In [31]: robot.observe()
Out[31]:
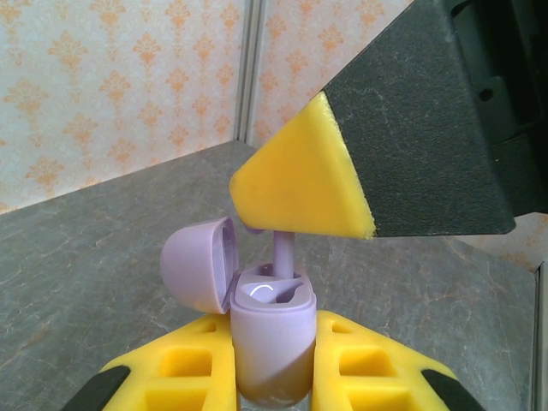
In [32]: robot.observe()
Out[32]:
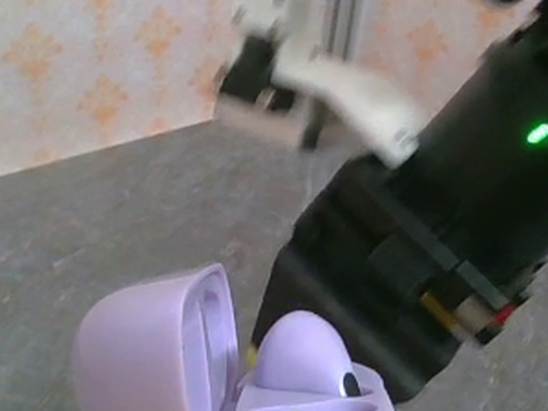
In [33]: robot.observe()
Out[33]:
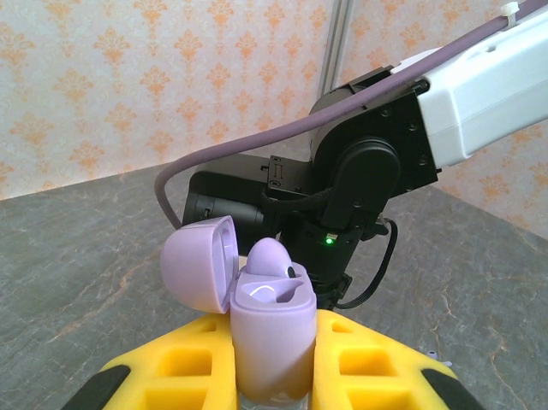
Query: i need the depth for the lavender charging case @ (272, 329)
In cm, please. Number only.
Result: 6.9
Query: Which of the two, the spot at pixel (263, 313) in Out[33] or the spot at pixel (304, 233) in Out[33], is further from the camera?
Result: spot at pixel (304, 233) in Out[33]
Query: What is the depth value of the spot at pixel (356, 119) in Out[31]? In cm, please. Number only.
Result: 7.2
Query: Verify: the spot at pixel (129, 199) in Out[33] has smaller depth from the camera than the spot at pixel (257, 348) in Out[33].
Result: No.
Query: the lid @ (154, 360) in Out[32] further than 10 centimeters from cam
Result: No.
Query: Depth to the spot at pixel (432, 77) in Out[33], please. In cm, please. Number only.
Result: 17.3
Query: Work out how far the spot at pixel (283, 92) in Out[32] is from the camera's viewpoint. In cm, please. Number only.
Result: 23.9
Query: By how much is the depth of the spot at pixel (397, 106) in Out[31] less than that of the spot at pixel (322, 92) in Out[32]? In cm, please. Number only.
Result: 16.3
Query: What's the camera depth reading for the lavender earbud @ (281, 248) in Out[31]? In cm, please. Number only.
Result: 8.8
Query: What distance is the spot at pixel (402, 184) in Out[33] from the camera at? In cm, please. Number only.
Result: 19.4
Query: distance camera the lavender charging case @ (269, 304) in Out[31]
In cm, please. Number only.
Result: 7.3
